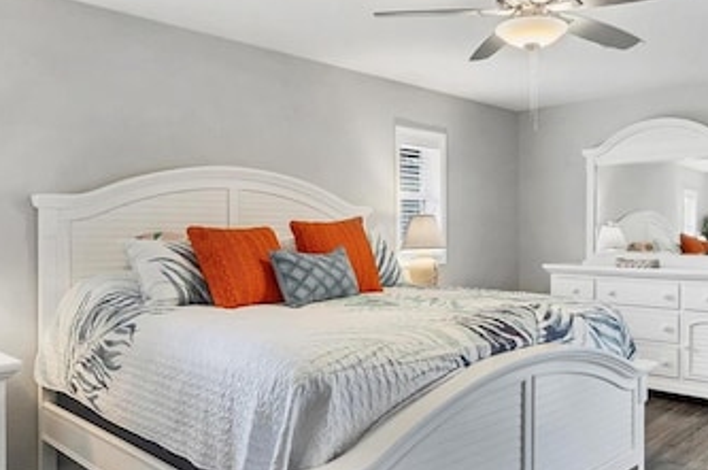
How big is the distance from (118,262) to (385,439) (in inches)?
88.9

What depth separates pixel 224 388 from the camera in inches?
82.7

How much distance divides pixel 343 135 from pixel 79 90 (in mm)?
1708

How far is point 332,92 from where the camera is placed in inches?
184

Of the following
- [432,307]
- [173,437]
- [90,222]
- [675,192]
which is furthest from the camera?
[675,192]

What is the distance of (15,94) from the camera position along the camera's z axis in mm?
3430

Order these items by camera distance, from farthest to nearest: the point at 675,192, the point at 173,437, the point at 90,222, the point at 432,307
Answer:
the point at 675,192
the point at 90,222
the point at 432,307
the point at 173,437

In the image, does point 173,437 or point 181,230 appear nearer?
point 173,437

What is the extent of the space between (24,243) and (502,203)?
3.87 meters

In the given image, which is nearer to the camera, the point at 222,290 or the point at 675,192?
the point at 222,290

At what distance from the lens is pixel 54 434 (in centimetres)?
332

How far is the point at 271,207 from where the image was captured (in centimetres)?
424

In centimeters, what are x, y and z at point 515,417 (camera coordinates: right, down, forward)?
(59, 67, 228)

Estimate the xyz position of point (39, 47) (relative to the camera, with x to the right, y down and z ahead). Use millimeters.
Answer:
(-1494, -908, 3499)

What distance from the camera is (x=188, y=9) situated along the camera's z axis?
3.65 m

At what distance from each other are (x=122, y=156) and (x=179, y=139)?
34cm

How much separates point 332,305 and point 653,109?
3.45m

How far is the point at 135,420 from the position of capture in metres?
2.57

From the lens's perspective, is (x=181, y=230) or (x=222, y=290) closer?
(x=222, y=290)

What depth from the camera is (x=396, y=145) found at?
505 centimetres

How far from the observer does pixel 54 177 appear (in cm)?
354

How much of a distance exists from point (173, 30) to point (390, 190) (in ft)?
6.07

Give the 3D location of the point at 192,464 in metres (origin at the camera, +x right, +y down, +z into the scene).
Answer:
(-0.52, 0.77, 2.28)
